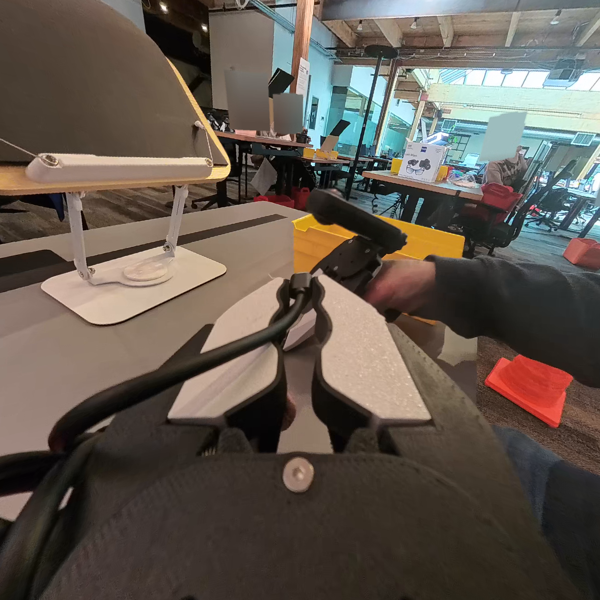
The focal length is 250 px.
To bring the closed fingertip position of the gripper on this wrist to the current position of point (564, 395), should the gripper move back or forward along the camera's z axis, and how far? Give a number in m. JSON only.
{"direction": "forward", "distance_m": 1.092}

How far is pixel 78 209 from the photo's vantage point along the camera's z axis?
0.29 m

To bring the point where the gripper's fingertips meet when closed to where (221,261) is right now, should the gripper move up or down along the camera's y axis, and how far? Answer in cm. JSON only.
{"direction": "up", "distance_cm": 6.7}

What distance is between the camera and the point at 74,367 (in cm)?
25.8

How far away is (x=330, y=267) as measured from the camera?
1.026 ft

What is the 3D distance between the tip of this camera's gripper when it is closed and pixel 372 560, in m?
0.12

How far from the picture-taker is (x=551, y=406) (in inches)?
45.59

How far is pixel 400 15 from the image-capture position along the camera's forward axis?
3.25 m

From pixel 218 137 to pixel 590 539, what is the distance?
2.81m

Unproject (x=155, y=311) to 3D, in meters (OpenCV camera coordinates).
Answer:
(-0.200, 0.016, 0.348)

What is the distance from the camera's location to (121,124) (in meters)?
0.31

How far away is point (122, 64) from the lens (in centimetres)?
34.5

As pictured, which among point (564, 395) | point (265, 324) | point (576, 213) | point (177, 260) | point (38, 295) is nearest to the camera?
point (265, 324)

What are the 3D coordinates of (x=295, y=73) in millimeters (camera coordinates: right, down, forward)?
(-64, -3466, 3848)

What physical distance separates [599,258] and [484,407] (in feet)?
11.97

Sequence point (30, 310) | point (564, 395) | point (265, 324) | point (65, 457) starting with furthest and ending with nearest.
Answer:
point (564, 395) > point (30, 310) > point (265, 324) > point (65, 457)

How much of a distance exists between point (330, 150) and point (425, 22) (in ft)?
13.44

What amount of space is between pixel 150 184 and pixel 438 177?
2218 millimetres

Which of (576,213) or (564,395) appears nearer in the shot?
(564,395)

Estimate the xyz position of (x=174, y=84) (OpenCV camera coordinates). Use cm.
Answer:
(-20.1, -34.4, 40.3)

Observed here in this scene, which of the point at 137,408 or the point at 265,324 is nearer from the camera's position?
the point at 137,408

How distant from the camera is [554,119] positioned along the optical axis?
4.99 meters

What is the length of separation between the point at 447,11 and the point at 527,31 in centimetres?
305.1

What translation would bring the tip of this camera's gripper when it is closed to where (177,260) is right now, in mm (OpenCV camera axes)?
(-231, -65, 332)

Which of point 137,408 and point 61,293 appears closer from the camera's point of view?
point 137,408

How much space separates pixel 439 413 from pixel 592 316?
29.9cm

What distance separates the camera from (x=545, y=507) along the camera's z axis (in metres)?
0.23
